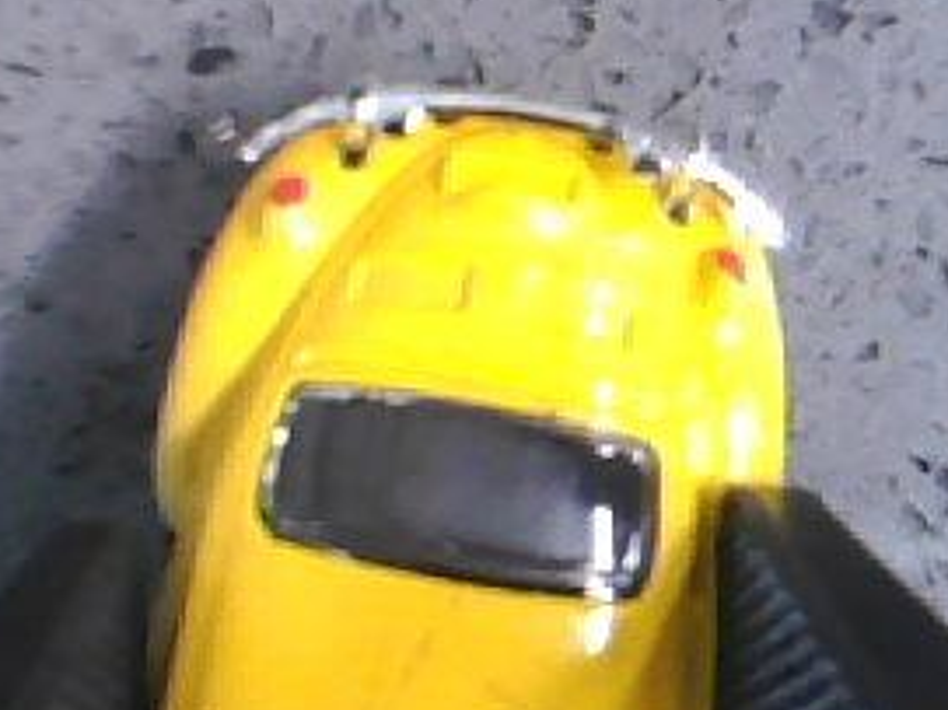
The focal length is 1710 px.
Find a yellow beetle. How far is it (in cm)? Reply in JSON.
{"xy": [477, 375], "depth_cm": 11.2}
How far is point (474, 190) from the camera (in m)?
0.118
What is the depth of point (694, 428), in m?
0.116
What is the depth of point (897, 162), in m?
0.151
